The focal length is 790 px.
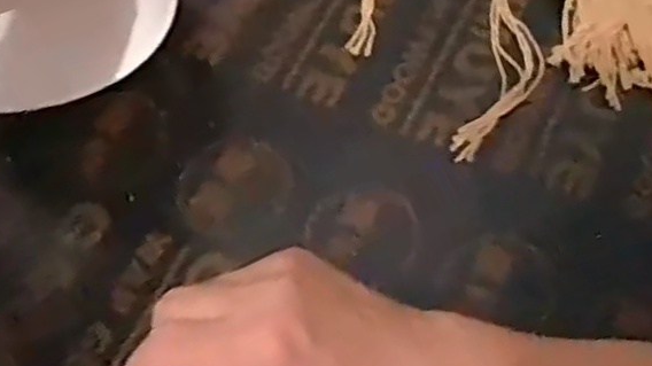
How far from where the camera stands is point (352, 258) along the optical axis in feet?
1.471

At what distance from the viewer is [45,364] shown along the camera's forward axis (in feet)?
1.462

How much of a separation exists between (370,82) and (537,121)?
0.357ft

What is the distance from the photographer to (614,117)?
465 millimetres

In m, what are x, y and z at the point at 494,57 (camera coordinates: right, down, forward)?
(0.110, -0.082, 0.500)

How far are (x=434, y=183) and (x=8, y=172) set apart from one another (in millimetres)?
246

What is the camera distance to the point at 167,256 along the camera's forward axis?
0.461m

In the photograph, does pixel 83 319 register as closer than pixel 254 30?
Yes

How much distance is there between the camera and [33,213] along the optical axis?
48.2cm

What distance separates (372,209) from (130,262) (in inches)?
5.40

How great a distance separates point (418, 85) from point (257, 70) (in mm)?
101

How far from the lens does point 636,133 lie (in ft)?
1.502

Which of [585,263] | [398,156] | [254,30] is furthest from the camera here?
[254,30]

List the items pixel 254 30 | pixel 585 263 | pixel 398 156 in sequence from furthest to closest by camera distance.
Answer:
pixel 254 30, pixel 398 156, pixel 585 263

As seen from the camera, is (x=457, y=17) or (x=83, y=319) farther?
(x=457, y=17)

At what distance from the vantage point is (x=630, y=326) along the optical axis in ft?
1.352

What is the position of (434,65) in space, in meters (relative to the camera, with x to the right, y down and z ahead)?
(0.071, -0.076, 0.503)

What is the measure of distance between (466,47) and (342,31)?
0.082 m

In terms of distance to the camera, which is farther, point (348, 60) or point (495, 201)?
point (348, 60)

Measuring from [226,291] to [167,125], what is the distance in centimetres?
18.9

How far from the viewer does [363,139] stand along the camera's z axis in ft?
1.580

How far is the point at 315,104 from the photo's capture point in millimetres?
494

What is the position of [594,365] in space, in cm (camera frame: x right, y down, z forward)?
(12.4, 8.5, 35.2)
